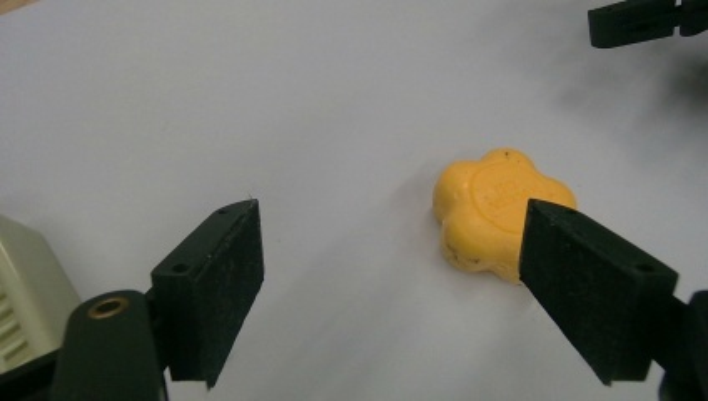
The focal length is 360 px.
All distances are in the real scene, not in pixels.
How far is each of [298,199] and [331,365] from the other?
0.087 metres

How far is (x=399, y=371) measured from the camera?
0.157 m

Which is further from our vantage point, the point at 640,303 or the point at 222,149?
the point at 222,149

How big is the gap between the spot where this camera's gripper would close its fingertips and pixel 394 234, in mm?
78

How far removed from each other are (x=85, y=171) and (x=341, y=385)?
188mm

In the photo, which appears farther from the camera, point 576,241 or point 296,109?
point 296,109

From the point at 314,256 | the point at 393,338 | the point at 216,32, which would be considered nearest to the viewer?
the point at 393,338

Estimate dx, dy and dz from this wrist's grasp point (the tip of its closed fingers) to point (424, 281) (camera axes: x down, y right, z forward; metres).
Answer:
(0.032, 0.025, 0.064)

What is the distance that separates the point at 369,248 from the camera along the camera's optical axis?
186mm

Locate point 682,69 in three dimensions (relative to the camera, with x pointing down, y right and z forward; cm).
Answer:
(-9.4, 23.5, 25.8)

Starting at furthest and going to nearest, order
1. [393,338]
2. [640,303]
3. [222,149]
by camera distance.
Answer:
[222,149], [393,338], [640,303]

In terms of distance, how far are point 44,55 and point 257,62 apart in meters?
0.157

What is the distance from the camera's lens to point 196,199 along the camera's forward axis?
0.201 m

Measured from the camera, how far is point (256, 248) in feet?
0.301

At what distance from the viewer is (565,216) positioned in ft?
0.286

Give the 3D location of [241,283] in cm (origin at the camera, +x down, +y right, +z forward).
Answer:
(1.9, -2.6, 8.3)

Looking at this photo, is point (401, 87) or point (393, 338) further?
point (401, 87)

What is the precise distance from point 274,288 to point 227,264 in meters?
0.103

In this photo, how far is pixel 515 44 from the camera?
27.3 centimetres

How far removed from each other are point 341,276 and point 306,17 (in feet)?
0.709

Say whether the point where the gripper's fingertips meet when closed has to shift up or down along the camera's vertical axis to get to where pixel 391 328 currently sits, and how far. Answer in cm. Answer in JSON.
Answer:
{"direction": "down", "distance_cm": 5.1}

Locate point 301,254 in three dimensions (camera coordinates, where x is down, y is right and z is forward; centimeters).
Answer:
(2.7, -2.7, 18.4)

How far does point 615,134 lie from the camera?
22.6 centimetres

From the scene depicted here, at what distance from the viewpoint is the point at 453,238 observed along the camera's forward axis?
161 mm

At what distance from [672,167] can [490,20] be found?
16.5 cm

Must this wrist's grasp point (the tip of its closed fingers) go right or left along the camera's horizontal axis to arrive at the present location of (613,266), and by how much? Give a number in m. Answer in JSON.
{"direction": "right", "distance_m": 0.040}

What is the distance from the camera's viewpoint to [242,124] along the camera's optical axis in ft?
0.754
